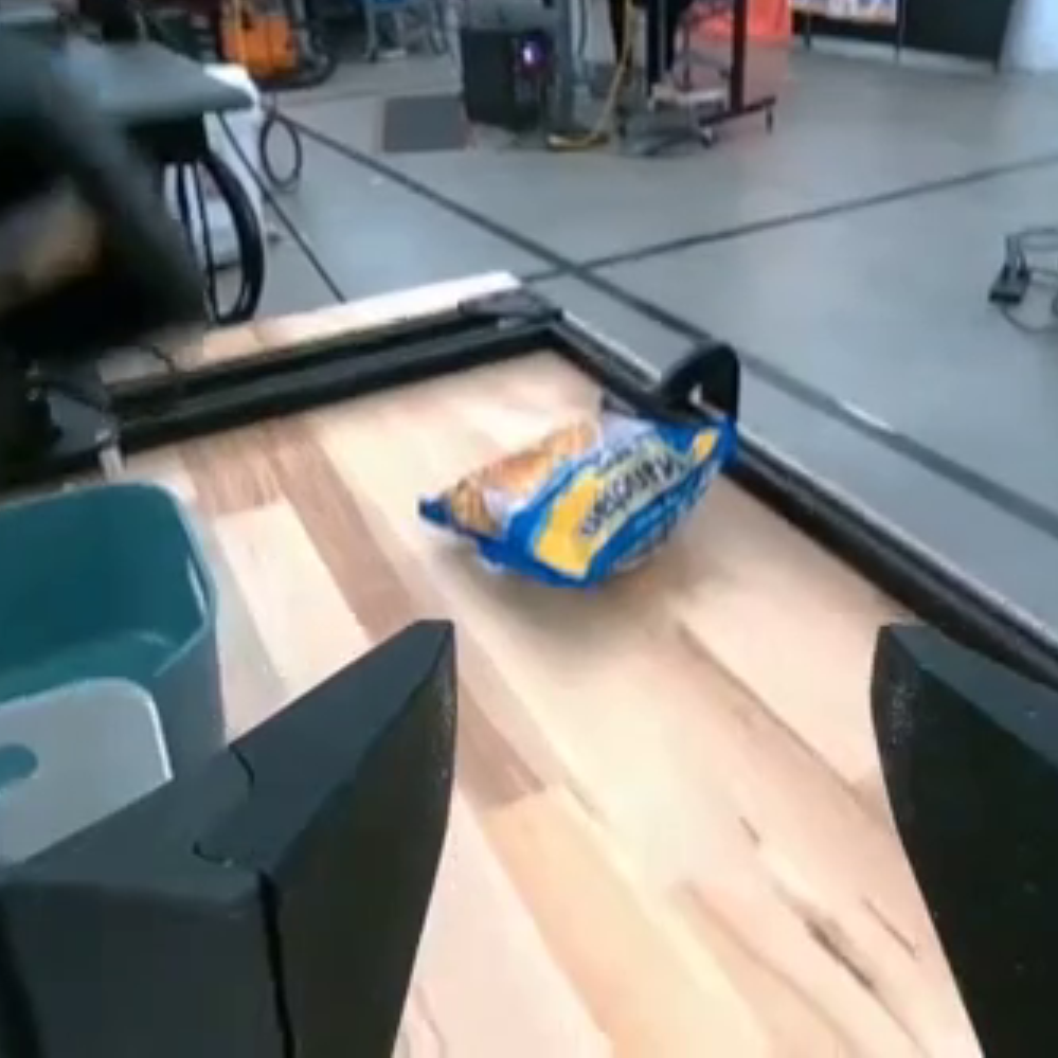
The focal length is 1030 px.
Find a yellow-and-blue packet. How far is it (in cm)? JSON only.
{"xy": [570, 506], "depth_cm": 49.2}
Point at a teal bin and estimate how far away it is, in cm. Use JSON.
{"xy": [55, 617], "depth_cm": 47.2}
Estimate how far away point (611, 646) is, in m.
0.47
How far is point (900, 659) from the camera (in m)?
0.10
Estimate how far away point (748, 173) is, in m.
4.90
